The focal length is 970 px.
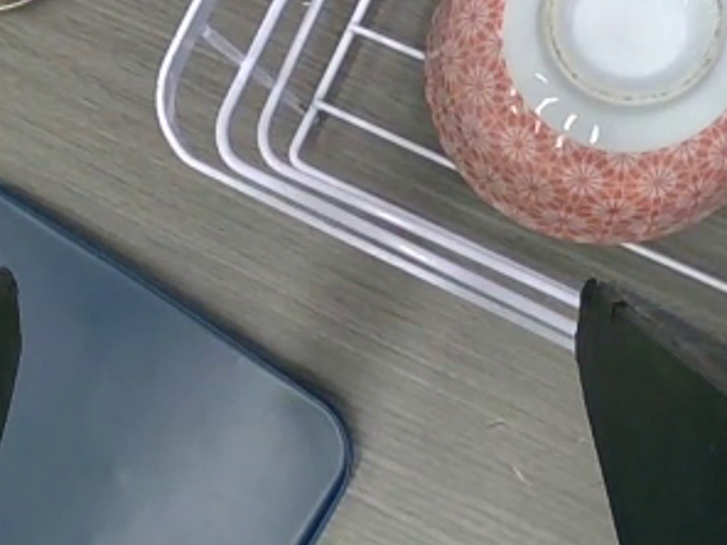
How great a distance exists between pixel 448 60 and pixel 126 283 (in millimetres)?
142

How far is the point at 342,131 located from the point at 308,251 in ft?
0.147

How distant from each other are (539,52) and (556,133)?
0.024 meters

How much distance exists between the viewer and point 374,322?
343mm

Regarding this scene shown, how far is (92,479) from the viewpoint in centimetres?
34.9

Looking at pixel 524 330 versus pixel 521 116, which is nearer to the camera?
pixel 521 116

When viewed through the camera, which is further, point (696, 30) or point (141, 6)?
point (141, 6)

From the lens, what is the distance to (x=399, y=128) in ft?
1.117

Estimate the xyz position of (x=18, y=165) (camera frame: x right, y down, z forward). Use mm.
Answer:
(-130, -40, 353)

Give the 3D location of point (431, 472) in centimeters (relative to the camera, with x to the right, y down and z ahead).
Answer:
(2.3, 6.8, 34.2)

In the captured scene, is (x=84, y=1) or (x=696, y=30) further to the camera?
(x=84, y=1)

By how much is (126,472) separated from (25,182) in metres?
0.113

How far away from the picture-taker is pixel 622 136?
0.890 feet

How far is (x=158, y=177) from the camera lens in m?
0.349

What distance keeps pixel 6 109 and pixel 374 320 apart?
0.524 feet

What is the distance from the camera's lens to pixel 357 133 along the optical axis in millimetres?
342

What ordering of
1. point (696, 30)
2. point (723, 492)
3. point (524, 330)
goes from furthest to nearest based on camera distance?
point (524, 330) > point (696, 30) > point (723, 492)

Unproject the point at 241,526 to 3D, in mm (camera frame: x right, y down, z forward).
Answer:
(-43, 89, 345)

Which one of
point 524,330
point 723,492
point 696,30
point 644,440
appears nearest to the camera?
point 723,492

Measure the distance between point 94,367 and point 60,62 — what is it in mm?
115

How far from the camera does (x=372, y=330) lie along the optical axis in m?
0.343

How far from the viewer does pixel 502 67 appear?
0.277 metres

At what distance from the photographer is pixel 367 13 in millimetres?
340
